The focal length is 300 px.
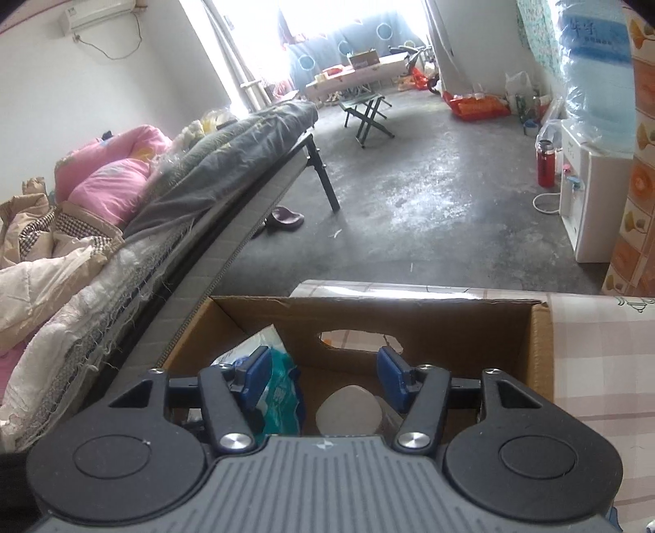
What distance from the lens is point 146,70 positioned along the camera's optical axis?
2.030 meters

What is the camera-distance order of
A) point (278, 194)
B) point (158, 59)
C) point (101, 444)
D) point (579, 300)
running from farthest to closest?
1. point (158, 59)
2. point (278, 194)
3. point (579, 300)
4. point (101, 444)

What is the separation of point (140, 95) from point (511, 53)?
3013mm

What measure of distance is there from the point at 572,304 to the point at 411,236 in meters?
0.831

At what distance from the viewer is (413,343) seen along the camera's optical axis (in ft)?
0.692

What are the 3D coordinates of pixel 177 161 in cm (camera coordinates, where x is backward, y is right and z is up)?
(-66.0, -37.3, 29.5)

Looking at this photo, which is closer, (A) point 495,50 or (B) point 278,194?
(B) point 278,194

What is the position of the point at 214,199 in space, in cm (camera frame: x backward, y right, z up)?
(-66.0, -26.0, 18.7)

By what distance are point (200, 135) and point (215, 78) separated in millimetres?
2001

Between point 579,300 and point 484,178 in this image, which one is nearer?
point 579,300

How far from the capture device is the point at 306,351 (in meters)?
0.284

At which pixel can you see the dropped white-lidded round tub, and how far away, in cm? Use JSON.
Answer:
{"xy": [348, 410], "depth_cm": 20.1}

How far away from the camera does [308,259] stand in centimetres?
115.5

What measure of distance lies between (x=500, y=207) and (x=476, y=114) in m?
1.016

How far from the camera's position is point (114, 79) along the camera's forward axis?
1780 millimetres

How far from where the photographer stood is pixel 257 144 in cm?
79.1

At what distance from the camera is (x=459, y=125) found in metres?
1.584

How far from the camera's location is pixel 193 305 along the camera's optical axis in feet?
2.365
